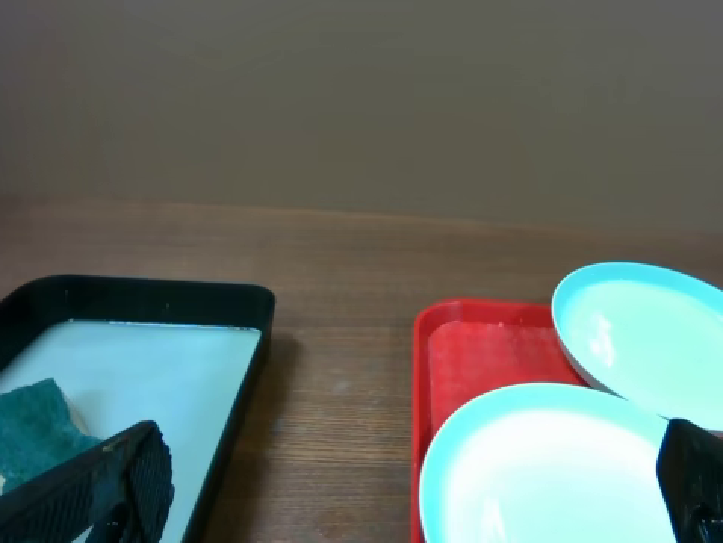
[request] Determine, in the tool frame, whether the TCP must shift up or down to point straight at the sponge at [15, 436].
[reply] down
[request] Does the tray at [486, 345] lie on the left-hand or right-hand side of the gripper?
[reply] right
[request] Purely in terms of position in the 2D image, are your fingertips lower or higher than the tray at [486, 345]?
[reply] lower
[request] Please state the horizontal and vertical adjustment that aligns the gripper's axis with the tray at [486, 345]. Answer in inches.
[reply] right 2.3 in, down 6.1 in
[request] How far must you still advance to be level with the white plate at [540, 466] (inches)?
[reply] 5.7 in
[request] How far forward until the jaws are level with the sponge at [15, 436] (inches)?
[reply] 4.7 in
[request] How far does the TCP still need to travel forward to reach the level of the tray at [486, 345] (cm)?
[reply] 25.9 cm
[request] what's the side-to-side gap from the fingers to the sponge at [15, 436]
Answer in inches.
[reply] left 8.2 in
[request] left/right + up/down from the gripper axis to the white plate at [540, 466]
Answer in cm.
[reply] right 7.7 cm, down 16.4 cm
